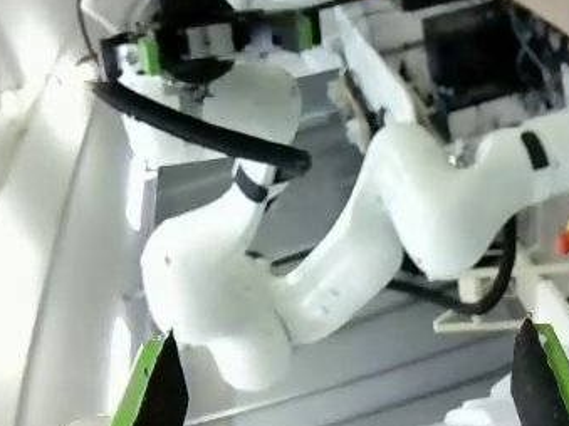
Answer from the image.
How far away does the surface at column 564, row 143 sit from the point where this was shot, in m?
~0.76 m.
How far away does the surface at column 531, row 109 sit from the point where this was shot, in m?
~2.95 m.
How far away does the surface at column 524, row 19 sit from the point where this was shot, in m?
~2.57 m.
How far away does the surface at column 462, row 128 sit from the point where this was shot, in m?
~3.22 m.
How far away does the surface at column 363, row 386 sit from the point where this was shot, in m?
~3.53 m.
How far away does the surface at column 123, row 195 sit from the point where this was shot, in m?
~4.56 m.
